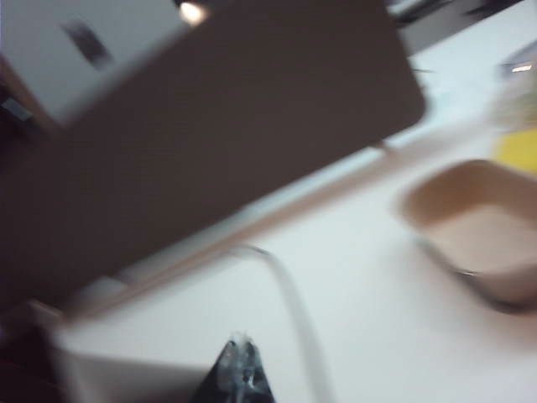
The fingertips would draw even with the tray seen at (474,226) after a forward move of 0.25 meters.
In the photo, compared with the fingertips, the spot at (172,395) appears lower.
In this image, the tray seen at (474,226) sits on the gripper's right.
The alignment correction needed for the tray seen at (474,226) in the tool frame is 0.20 meters right and 0.14 meters down.
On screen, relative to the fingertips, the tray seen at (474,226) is higher.
